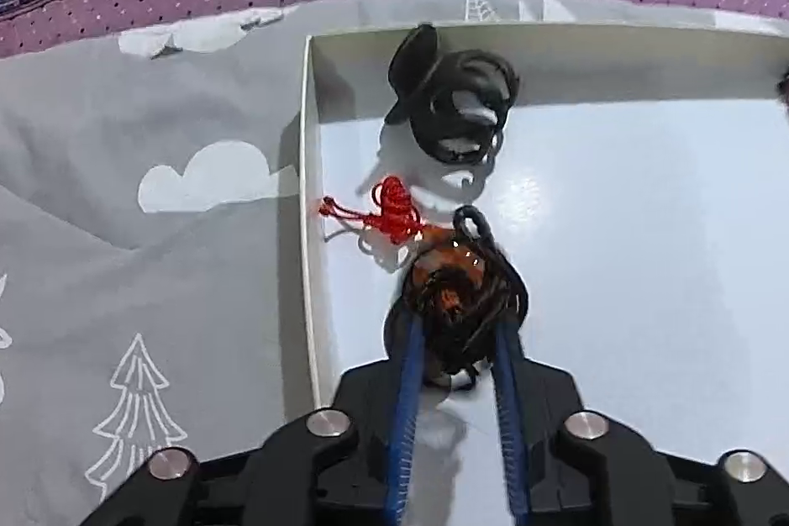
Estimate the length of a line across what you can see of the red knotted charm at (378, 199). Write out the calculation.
Actual span ≈ 2.2 cm
Edges: (366, 229), (388, 176)
Span in the image = √((388 − 366)² + (229 − 176)²) = 57 px
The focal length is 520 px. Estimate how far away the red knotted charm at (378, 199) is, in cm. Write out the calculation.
Depth = focal length × actual span ÷ span in the image = 520 × 2.2 ÷ 57 = 20.1 cm
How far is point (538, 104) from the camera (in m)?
0.236
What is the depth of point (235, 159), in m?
0.206
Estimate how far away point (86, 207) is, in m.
0.184
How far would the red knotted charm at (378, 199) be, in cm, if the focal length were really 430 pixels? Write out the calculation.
Depth = focal length × actual span ÷ span in the image = 430 × 2.2 ÷ 57 = 16.6 cm
